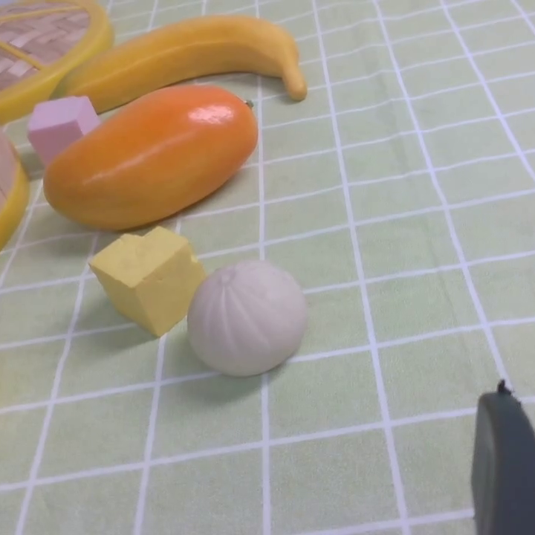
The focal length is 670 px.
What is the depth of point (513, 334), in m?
0.281
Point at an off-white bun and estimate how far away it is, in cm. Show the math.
Pixel: (247, 318)
Edge pixels: (187, 318), (306, 318)
Apparent size = 306 − 187 = 119 px
Physical size ≈ 4.9 cm
Depth = focal length × physical size ÷ apparent size = 670 × 4.9 ÷ 119 = 27.6 cm
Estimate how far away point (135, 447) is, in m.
0.277
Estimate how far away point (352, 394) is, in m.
0.275
